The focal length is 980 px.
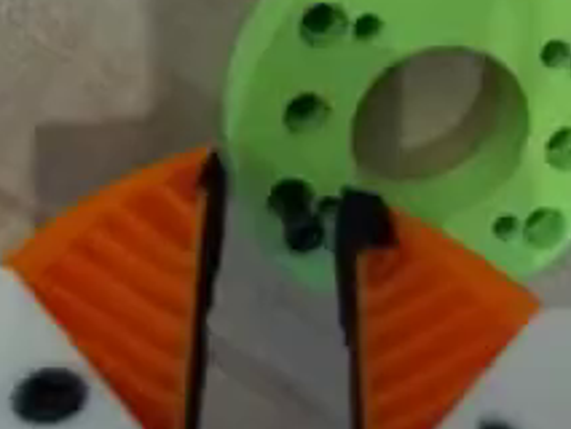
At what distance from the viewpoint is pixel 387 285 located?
15.5 centimetres

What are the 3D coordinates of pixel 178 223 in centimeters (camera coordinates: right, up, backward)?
(-1.8, -0.1, -16.2)

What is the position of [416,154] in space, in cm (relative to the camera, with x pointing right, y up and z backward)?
(3.0, 1.4, -22.2)

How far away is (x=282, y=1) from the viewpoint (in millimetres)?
191

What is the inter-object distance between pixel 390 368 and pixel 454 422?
0.017 m

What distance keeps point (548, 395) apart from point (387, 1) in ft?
0.305

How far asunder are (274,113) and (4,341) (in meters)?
0.086

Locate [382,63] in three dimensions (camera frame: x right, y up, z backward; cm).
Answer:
(1.9, 3.1, -19.6)

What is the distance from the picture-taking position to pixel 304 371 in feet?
0.815

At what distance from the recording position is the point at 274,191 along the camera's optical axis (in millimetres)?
219

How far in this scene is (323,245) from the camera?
8.65 inches

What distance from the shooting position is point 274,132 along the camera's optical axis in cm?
20.1

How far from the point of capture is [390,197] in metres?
0.218

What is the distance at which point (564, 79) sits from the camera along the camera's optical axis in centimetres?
20.2

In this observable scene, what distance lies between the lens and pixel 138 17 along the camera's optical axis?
0.673 ft

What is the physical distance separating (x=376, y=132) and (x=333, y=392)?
72 millimetres

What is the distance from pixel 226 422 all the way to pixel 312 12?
11.1 cm
